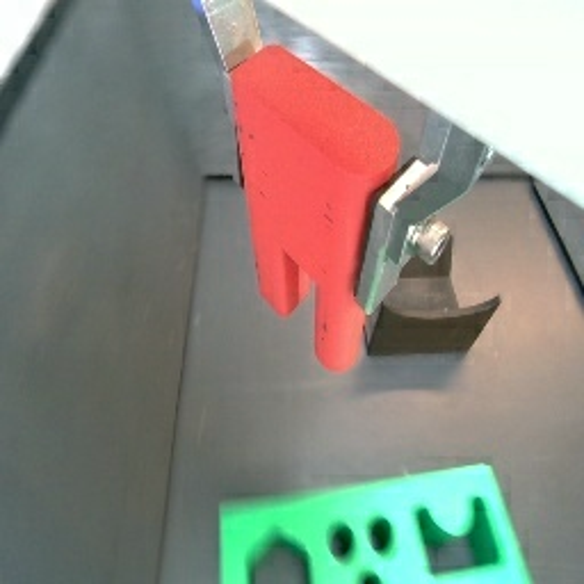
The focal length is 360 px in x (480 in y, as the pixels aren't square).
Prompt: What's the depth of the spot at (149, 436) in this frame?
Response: Measured from the camera, the spot at (149, 436) is 0.333 meters away.

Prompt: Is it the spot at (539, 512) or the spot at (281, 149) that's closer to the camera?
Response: Checking the spot at (539, 512) against the spot at (281, 149), the one with less depth is the spot at (281, 149).

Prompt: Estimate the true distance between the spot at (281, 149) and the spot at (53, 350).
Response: Between the spot at (281, 149) and the spot at (53, 350), the distance is 0.253 meters.

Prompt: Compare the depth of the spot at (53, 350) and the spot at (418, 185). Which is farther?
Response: Seen from the camera, of the spot at (53, 350) and the spot at (418, 185) the further one is the spot at (53, 350).

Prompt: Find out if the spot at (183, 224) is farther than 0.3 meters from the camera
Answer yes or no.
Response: Yes.

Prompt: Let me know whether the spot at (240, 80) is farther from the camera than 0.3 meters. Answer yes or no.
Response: No.

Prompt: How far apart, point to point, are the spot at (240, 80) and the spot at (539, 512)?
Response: The distance of the spot at (240, 80) from the spot at (539, 512) is about 0.393 meters.

